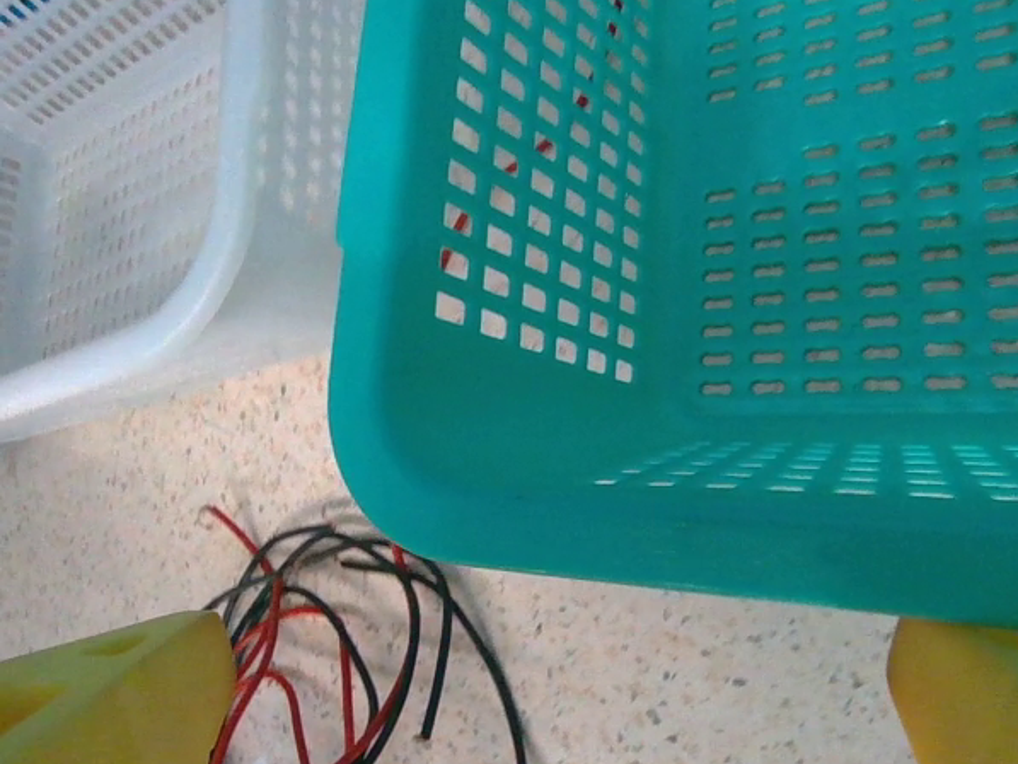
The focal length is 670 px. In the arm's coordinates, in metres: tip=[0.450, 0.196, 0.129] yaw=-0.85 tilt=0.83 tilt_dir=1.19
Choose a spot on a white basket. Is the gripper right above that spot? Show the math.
White basket: pixel (176, 109)
Where the gripper would land: (732, 605)
Offset right in the image ~ -0.276 m
Offset up in the image ~ 0.254 m
Image right, in the arm's axes = (cos(yaw), sin(yaw)) = (cos(-0.85), sin(-0.85)) = (0.660, -0.751)
Image up, in the arm's axes = (-sin(yaw), cos(yaw)) = (0.751, 0.660)
Move = offset right * image right + offset up * image up = -0.276 * (0.660, -0.751) + 0.254 * (0.751, 0.660) = (0.009, 0.375) m
Goal = tip + move = (0.450, 0.196) + (0.009, 0.375) = (0.459, 0.571) m
Length of the move = sqrt(0.009**2 + 0.375**2) = 0.375 m
Lined up (within 0.02 m)? 0.375 >= 0.02, so no
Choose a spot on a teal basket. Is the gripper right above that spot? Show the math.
Teal basket: pixel (713, 309)
Where the gripper would land: (732, 605)
Offset right in the image ~ 0.004 m
Offset up in the image ~ 0.086 m
Image right, in the arm's axes = (cos(yaw), sin(yaw)) = (cos(-0.85), sin(-0.85)) = (0.660, -0.751)
Image up, in the arm's axes = (-sin(yaw), cos(yaw)) = (0.751, 0.660)
Move = offset right * image right + offset up * image up = 0.004 * (0.660, -0.751) + 0.086 * (0.751, 0.660) = (0.067, 0.054) m
Goal = tip + move = (0.450, 0.196) + (0.067, 0.054) = (0.517, 0.250) m
Length of the move = sqrt(0.067**2 + 0.054**2) = 0.086 m
Lined up (within 0.02 m)? 0.086 >= 0.02, so no
